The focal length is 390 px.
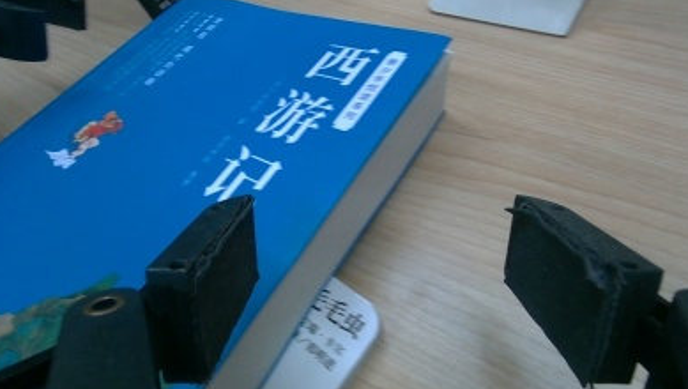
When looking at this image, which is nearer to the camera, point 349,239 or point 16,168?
point 349,239

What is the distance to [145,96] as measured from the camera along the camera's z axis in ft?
0.589

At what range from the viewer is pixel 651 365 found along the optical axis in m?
0.061

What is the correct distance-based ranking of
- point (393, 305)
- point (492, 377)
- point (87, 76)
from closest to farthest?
point (492, 377), point (393, 305), point (87, 76)

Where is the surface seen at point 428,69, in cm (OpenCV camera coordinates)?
(3.3, -4.8, 14.8)

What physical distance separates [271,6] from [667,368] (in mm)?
301

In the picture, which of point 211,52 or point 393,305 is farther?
point 211,52

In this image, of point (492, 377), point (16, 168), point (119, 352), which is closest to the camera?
point (119, 352)

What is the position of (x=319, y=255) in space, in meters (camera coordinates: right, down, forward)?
(-0.008, 0.020, 0.127)

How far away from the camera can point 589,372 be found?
0.066m

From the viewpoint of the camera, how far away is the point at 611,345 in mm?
64

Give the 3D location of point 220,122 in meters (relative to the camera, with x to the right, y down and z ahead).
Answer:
(-0.050, -0.029, 0.156)

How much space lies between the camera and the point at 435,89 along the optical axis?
0.539 feet

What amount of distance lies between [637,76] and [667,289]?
10.3 centimetres

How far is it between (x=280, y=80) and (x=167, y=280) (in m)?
0.121

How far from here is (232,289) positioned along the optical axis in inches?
2.99

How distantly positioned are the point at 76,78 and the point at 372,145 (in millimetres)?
279

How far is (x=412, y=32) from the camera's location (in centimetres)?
16.2

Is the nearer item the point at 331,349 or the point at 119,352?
the point at 119,352

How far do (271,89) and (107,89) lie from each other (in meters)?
0.092

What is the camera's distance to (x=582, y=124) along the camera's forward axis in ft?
0.553

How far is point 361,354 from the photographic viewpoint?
12.8 centimetres

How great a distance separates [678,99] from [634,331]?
0.154m
